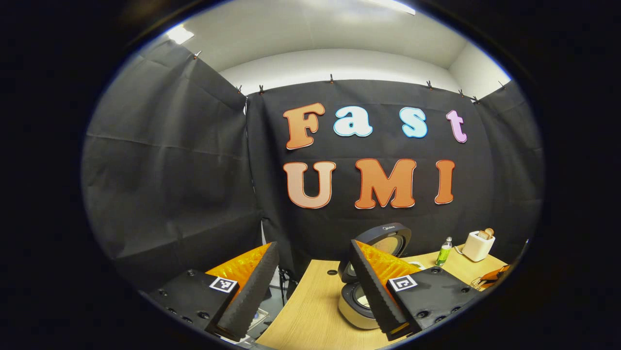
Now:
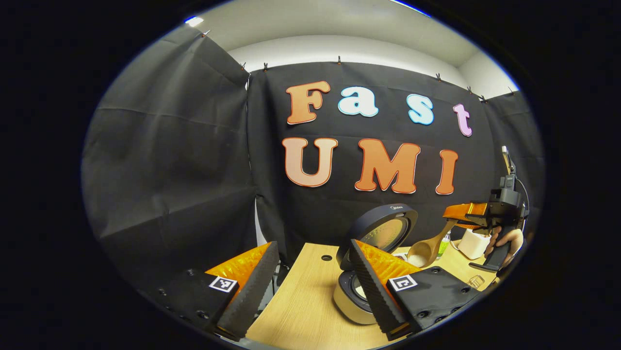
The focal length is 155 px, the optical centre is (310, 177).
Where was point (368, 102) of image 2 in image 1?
[363, 121]
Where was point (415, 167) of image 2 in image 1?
[412, 182]
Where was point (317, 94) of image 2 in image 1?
[312, 117]
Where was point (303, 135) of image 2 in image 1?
[303, 160]
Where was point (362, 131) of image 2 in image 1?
[358, 151]
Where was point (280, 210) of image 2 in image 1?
[286, 230]
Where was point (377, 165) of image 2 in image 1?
[375, 183]
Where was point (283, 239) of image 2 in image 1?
[290, 257]
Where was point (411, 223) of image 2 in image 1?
[406, 240]
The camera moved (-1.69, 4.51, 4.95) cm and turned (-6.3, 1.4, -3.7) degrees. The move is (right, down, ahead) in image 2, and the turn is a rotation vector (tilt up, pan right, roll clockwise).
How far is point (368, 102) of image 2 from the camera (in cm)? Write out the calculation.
Match in image 1: (363, 121)
Lens distortion: too large to triangulate
Depth by eye ~ 78.1 cm
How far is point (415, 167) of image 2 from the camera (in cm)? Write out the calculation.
Match in image 1: (412, 182)
Lens distortion: too large to triangulate
Depth by eye ~ 75.5 cm
